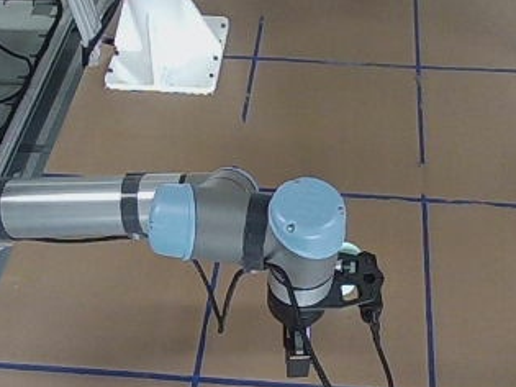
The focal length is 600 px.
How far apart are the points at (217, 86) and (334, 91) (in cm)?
27.7
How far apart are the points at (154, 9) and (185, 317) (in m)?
0.675
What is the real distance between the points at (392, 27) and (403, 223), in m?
0.609
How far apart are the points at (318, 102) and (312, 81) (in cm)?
7.3
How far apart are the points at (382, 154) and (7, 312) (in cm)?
79.4
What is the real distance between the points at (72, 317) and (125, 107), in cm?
52.2
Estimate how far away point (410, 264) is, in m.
1.149
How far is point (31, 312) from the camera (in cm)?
109.3
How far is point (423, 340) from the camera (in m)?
1.063
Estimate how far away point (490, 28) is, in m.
1.556
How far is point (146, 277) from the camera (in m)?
1.130
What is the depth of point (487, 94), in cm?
141.5
